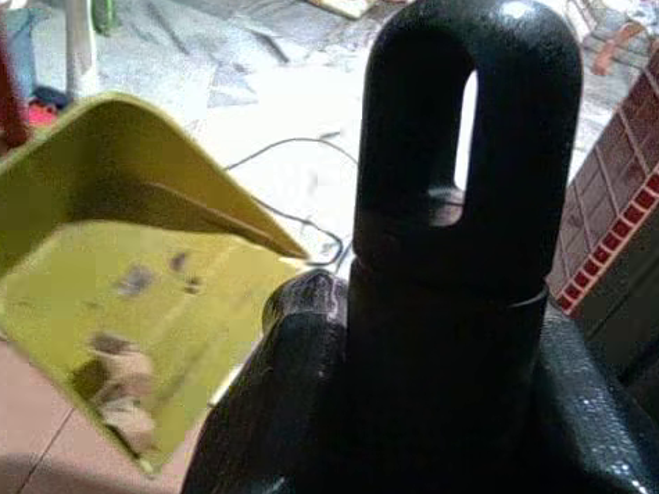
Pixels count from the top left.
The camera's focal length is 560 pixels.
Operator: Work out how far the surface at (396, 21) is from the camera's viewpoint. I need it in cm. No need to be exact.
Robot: Around 6 cm.
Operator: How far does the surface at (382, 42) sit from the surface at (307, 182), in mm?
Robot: Around 1323 mm.
